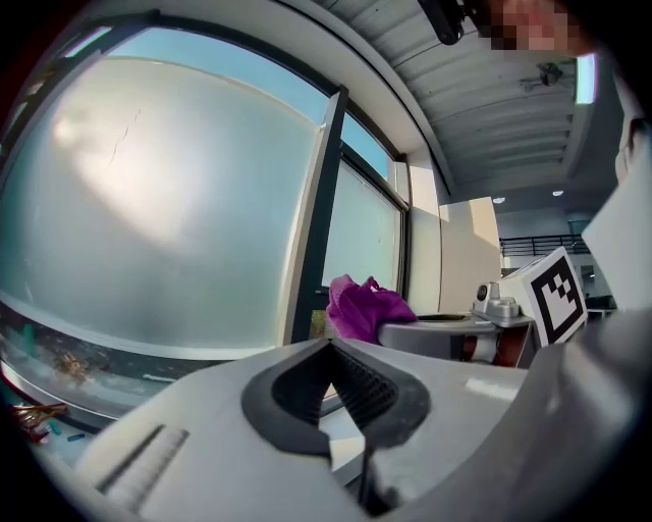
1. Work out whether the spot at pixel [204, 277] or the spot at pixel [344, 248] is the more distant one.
spot at pixel [344, 248]
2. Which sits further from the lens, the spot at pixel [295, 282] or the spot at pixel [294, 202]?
spot at pixel [294, 202]
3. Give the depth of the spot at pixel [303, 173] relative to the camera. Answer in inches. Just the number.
26.1
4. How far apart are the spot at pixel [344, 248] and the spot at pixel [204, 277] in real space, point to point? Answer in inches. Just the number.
25.4
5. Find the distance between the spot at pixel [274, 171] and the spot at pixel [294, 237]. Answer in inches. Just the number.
11.6
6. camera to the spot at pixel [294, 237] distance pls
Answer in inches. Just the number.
24.1
